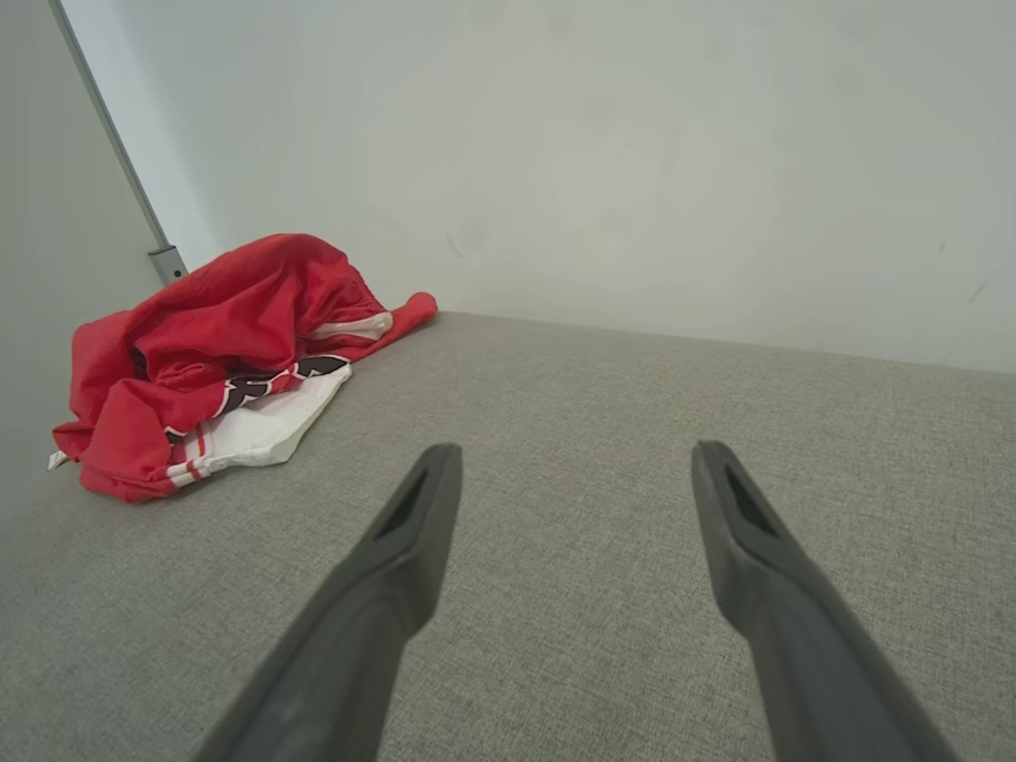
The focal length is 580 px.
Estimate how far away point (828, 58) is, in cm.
43.2
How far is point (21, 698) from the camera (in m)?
0.231
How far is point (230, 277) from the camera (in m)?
0.397
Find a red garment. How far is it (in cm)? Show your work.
Pixel: (248, 315)
Edge pixels: (64, 452), (347, 259)
Apparent span = sqrt((347 - 64)^2 + (452 - 259)^2) = 343 px
Real span ≈ 23.5 cm
Depth = focal length * real span / apparent span = 580 * 23.5 / 343 = 39.7 cm
